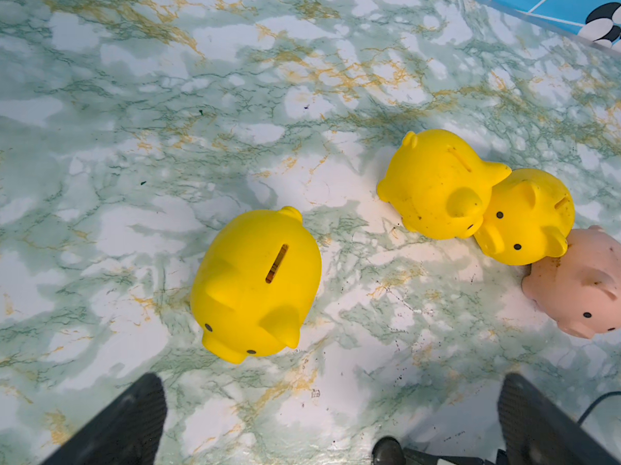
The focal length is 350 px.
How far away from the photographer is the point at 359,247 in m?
0.398

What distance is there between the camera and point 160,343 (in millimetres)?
330

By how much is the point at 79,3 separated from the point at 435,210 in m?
0.422

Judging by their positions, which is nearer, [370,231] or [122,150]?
[122,150]

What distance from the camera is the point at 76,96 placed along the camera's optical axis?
34.2 centimetres

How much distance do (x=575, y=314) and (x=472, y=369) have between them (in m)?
0.126

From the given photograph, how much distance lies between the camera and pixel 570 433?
7.3 cm

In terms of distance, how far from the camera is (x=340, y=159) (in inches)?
16.14

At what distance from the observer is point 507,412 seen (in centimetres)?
9.3

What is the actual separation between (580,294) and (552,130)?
275 millimetres

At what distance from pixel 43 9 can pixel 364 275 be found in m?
0.425

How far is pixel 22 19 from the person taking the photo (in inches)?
13.36

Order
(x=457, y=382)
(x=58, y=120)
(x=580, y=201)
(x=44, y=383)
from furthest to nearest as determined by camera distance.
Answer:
(x=580, y=201) → (x=457, y=382) → (x=58, y=120) → (x=44, y=383)

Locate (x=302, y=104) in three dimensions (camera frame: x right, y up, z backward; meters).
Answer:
(-0.008, 0.146, -0.407)

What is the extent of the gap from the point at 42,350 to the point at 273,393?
19.8 centimetres

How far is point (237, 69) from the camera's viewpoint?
0.392 m

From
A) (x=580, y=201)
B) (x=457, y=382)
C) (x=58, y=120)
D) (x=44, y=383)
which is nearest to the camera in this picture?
(x=44, y=383)

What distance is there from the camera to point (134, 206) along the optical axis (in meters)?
0.341

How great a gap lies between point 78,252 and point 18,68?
17.9 centimetres

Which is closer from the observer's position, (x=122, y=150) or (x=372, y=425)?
(x=122, y=150)

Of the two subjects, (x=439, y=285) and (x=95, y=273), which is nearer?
(x=95, y=273)

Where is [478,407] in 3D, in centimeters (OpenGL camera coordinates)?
(19.2, -18.4, -40.6)

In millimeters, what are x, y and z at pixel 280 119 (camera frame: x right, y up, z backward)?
(-33, 125, -396)
